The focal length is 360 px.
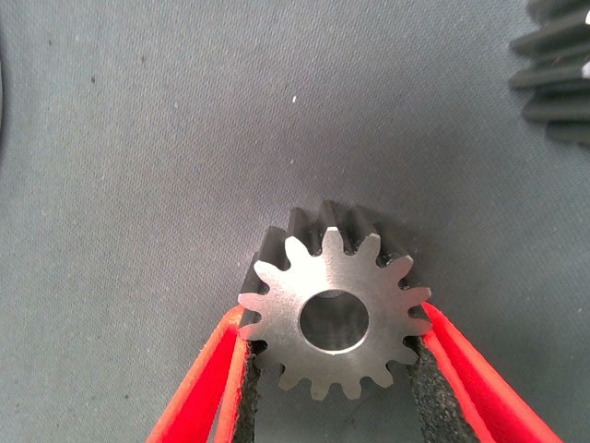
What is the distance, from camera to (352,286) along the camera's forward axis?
75 millimetres

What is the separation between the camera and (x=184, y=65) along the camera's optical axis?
8.8 cm

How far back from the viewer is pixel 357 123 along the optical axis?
90mm

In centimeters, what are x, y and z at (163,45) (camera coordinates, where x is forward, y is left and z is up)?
(8.7, 3.3, 4.5)

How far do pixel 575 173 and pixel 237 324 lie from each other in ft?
0.311

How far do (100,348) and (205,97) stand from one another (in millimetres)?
82

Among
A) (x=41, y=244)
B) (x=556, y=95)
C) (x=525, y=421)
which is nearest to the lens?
(x=525, y=421)

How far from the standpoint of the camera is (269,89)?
0.089 m

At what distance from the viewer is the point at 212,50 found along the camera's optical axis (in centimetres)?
8.7

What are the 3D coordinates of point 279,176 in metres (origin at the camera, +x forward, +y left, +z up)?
(0.094, 0.004, 0.014)

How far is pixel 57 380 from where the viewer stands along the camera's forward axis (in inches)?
4.45

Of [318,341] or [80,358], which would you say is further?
[80,358]

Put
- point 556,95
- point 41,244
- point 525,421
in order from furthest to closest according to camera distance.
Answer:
point 41,244 > point 556,95 > point 525,421

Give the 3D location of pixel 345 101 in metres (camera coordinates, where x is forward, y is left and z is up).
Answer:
(0.088, -0.012, 0.031)

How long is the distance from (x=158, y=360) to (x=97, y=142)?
0.067 m

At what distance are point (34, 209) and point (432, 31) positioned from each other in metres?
0.115

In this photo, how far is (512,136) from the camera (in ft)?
0.293

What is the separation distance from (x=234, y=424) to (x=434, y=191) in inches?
2.82

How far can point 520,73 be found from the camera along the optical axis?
8.4cm

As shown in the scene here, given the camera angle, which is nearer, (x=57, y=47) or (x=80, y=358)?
(x=57, y=47)

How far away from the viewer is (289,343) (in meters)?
0.079

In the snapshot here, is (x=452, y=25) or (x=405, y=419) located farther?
(x=405, y=419)

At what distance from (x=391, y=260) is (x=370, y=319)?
1.4 cm
